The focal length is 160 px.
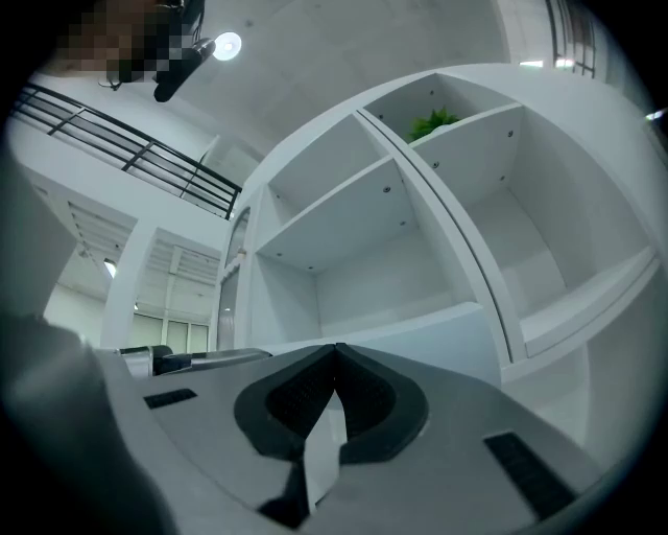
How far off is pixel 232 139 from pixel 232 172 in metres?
0.80

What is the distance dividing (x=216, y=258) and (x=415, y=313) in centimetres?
200.6

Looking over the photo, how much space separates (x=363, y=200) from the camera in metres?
0.30

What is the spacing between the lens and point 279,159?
1423 millimetres

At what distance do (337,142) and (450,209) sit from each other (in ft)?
1.52

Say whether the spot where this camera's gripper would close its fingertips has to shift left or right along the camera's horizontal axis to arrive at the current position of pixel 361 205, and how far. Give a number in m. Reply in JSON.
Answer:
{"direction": "right", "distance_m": 0.062}

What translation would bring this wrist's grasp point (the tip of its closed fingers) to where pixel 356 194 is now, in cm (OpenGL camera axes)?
(4.8, 18.7, -17.7)

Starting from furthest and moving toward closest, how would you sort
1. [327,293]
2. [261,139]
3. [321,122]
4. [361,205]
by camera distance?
[261,139], [321,122], [327,293], [361,205]

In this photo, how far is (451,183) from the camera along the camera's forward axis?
262 mm

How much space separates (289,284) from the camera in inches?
18.00

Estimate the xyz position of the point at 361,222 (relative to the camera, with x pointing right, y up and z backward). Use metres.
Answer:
(0.062, 0.100, -0.354)

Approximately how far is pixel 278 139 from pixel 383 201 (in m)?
4.37

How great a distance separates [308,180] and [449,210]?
0.53 metres

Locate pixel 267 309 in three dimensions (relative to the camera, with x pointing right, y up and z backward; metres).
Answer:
(-0.166, -0.110, -0.365)

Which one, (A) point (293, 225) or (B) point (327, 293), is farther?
(B) point (327, 293)

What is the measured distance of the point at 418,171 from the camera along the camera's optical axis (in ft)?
0.63

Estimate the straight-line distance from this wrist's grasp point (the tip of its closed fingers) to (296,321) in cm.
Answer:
34.9

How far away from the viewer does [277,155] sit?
1563 mm

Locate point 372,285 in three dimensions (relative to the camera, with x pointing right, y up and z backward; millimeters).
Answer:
(103, -57, -429)

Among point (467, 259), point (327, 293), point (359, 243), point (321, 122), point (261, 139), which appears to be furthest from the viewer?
point (261, 139)

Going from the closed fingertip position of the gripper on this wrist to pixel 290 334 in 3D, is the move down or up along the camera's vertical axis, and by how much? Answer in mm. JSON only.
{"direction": "down", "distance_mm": 130}

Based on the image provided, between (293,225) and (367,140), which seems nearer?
(293,225)

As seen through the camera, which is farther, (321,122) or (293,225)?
(321,122)

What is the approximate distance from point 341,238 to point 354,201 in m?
0.12

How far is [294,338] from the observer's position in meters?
0.39

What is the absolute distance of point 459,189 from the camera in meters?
0.28

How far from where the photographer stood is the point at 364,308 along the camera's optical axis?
1.383 ft
